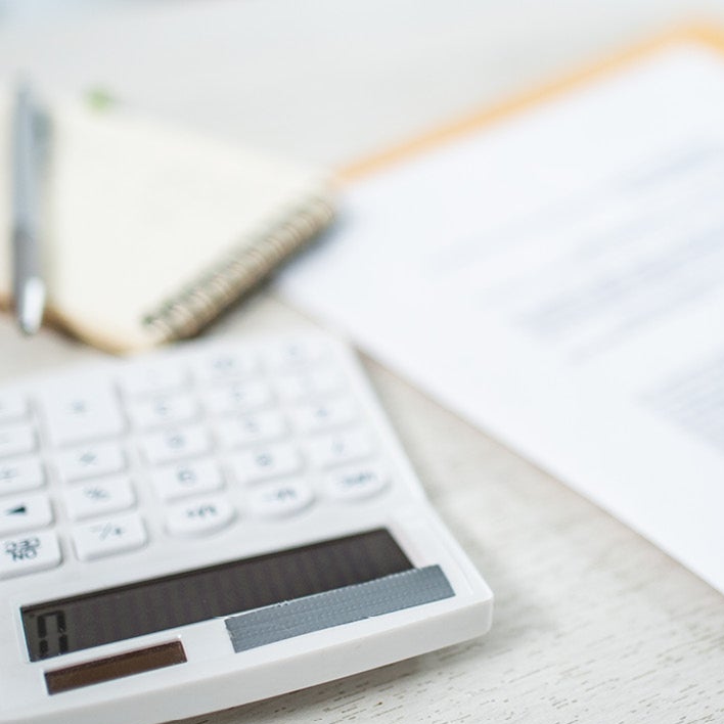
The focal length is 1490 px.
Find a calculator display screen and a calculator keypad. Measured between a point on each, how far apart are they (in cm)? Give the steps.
Calculator display screen: pixel (209, 592), depth ≈ 31.6 cm
Calculator keypad: pixel (163, 454), depth ≈ 34.4 cm
Gap across the image ≈ 3.0 cm
Depth gap = 34.4 − 31.6 = 2.8 cm
Distance = √(gap across the image² + depth gap²) = √(3.0² + 2.8²) = 4.1 cm
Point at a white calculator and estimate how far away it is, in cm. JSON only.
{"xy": [187, 538], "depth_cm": 32.7}
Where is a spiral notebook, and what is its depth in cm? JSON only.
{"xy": [101, 216], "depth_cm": 41.4}
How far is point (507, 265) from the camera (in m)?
0.409
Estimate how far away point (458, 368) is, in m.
0.379
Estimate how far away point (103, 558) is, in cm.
32.3
